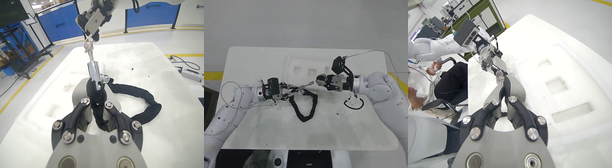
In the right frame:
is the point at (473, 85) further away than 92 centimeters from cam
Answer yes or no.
no
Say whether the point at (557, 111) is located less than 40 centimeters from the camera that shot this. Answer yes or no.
yes
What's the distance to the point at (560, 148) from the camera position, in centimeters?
~18.6 centimeters
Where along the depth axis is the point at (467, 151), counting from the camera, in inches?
~1.9 inches
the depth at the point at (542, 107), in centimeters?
~21.8 centimeters
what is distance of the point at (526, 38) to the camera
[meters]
~0.406 meters
